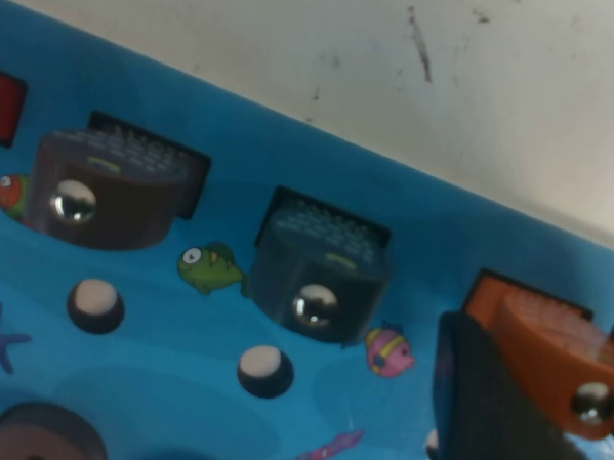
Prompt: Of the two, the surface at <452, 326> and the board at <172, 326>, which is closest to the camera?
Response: The surface at <452, 326>.

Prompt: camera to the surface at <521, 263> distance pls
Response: 130 millimeters.

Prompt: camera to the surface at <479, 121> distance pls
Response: 127 millimeters.

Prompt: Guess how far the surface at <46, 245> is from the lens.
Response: 135 millimeters.

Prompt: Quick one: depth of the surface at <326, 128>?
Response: 130 millimeters.

